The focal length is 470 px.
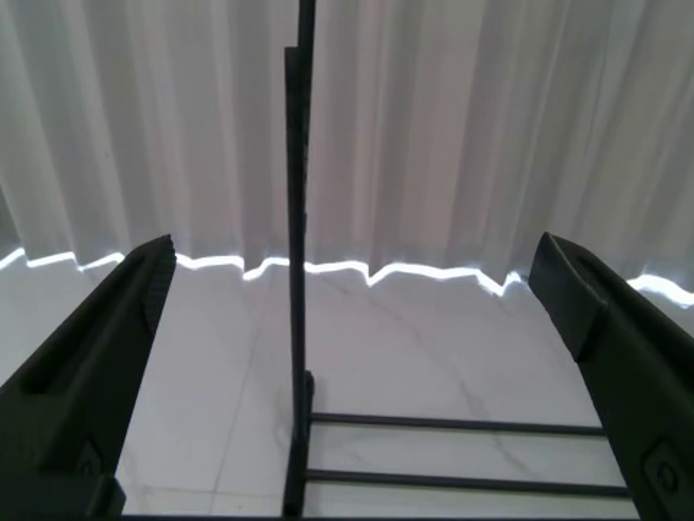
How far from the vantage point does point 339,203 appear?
141.2 centimetres

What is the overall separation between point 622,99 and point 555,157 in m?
0.206

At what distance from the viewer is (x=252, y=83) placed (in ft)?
4.001

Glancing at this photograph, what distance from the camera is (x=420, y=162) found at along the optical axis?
1359mm

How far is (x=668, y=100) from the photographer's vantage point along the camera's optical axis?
1.273m

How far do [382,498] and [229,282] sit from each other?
0.785 m

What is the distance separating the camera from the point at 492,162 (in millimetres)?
1362

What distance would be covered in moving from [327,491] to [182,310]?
66.8 cm

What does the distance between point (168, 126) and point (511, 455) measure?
117.5cm

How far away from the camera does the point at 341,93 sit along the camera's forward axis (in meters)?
1.246

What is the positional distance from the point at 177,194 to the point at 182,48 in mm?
421

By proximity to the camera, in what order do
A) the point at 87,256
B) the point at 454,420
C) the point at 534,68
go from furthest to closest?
the point at 87,256 > the point at 534,68 > the point at 454,420

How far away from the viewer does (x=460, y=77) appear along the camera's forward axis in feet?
4.028

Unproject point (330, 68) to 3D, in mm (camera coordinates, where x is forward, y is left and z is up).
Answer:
(1209, 46, 492)

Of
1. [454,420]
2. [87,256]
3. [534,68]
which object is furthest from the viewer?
[87,256]

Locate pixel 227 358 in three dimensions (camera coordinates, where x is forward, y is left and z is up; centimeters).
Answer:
(113.9, 29.6, -24.1)

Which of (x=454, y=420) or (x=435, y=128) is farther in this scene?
(x=435, y=128)

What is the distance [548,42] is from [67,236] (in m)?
1.483

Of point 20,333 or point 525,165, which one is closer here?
point 20,333

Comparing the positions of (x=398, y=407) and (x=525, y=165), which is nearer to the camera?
(x=398, y=407)

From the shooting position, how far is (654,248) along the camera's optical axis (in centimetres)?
149.9

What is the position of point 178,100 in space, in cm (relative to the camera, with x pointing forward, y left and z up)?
(124.5, 45.9, 43.3)

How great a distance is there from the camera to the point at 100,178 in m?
1.355
